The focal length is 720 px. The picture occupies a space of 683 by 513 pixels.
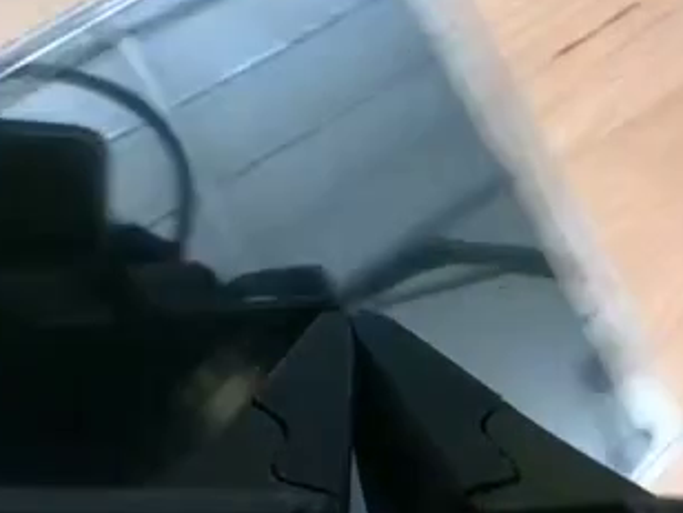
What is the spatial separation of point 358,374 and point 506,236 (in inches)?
2.60

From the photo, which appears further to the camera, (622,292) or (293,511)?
(622,292)

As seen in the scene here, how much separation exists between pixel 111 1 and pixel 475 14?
69 millimetres

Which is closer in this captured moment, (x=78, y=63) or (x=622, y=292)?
(x=78, y=63)

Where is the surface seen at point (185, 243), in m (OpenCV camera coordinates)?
(-0.026, -0.002, 0.115)

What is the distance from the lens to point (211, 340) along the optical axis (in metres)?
0.117

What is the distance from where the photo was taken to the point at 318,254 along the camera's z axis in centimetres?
12.6

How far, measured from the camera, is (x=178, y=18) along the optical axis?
0.367 ft

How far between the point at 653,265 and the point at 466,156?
0.175 ft

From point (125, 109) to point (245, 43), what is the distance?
2.3 cm

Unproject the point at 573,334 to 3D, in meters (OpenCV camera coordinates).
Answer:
(0.046, 0.016, 0.154)

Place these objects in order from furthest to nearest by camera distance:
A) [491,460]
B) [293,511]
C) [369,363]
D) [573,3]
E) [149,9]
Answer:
[573,3] > [149,9] > [369,363] > [491,460] > [293,511]

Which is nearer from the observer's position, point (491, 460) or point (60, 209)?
point (491, 460)

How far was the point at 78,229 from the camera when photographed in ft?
0.350

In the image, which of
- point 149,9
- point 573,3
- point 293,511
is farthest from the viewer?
point 573,3

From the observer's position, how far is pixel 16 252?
103 mm

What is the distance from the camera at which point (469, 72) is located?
0.454 ft

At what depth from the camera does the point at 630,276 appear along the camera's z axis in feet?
0.526

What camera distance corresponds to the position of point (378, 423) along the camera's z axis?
0.083 meters

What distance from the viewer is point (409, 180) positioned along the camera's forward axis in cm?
13.4

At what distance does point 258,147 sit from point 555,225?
0.215ft

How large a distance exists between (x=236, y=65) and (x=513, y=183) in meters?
0.060

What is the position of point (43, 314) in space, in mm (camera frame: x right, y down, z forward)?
(-45, 9, 105)
